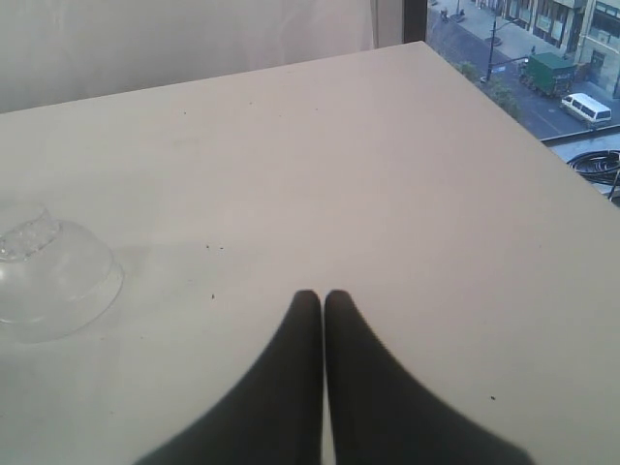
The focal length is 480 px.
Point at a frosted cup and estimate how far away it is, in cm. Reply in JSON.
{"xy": [61, 276], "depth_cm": 34.4}
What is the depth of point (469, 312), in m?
0.318
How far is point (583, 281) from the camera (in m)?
0.330
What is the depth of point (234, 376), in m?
0.299
